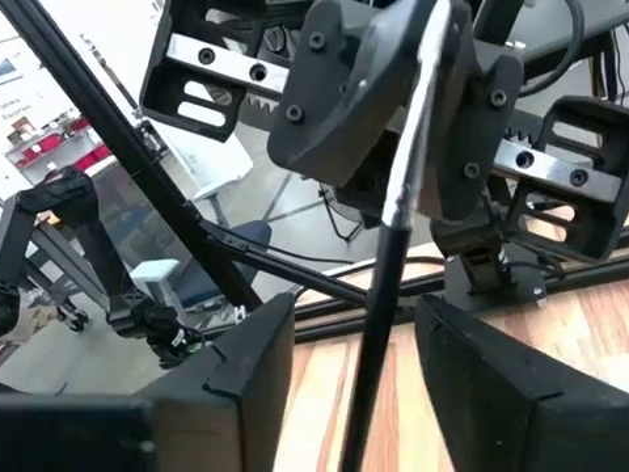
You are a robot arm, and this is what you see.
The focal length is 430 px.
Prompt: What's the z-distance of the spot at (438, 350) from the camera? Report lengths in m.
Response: around 0.088 m

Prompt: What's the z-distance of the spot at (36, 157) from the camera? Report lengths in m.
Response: around 4.896 m

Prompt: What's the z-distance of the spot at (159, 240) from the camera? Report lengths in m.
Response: around 1.935 m

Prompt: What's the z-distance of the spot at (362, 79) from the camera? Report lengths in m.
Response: around 0.097 m

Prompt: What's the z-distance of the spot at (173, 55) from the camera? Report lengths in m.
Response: around 0.157 m

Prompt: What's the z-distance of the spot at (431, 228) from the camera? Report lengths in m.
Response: around 0.517 m

